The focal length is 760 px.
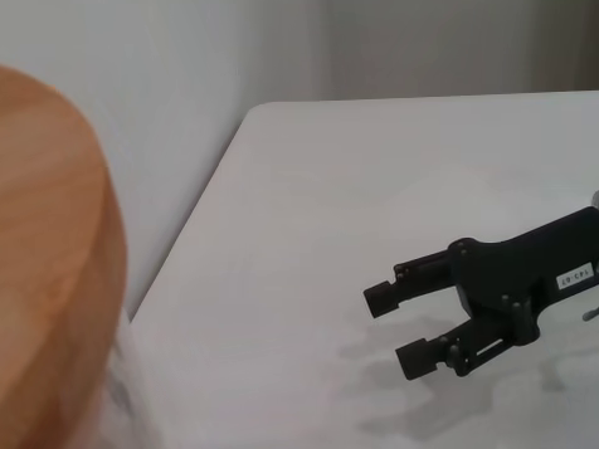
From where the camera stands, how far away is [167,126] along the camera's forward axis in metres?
0.620

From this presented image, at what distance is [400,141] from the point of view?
0.707 metres

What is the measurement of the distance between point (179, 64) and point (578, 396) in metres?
0.402

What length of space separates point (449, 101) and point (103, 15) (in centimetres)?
37.3

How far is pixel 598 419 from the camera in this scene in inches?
16.57

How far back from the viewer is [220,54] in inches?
29.12

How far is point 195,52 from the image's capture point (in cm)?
67.8

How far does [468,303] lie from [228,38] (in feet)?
1.561

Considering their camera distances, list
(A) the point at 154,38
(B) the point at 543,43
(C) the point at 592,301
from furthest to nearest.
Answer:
1. (B) the point at 543,43
2. (A) the point at 154,38
3. (C) the point at 592,301

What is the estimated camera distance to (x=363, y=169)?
0.674 meters

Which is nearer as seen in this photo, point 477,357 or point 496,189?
point 477,357

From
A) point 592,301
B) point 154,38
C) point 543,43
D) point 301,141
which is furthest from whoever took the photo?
point 543,43

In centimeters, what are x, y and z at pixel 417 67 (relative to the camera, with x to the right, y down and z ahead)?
(19.2, -25.8, 126.2)

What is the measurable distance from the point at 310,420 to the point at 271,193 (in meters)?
0.261

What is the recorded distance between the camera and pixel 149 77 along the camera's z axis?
58.7 centimetres

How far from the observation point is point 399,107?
0.767 meters

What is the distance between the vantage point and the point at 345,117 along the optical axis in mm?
764

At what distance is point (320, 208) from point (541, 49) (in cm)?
75.8

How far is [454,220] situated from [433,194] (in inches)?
1.66

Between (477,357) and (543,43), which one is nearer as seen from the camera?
(477,357)

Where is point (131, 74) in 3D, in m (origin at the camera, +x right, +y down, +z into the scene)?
(-0.122, -0.109, 0.558)

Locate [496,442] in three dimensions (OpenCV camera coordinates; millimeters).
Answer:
(106, 117, 416)

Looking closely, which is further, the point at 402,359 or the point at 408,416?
the point at 408,416
